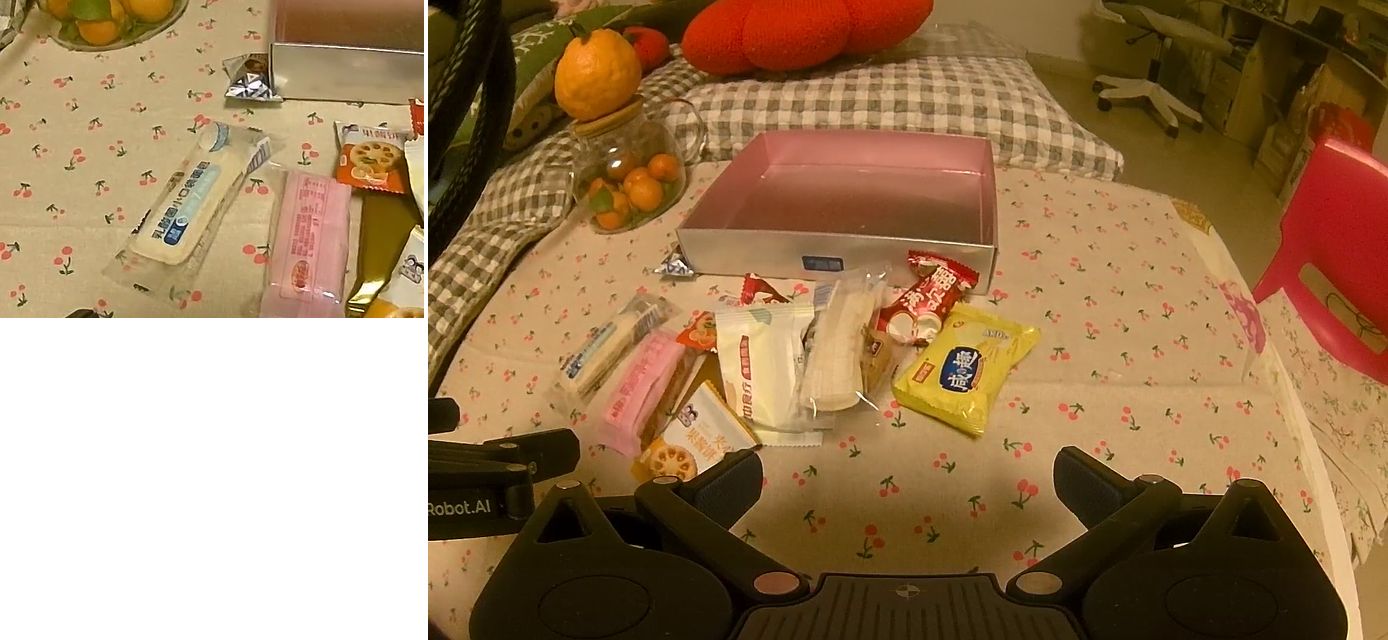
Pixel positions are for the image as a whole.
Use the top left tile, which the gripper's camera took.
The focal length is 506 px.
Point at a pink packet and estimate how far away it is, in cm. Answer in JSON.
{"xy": [308, 254], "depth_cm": 23.8}
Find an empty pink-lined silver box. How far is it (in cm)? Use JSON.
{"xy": [412, 72], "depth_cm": 31.2}
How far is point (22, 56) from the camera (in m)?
0.385
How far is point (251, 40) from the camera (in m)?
0.388
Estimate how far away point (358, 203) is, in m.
0.287
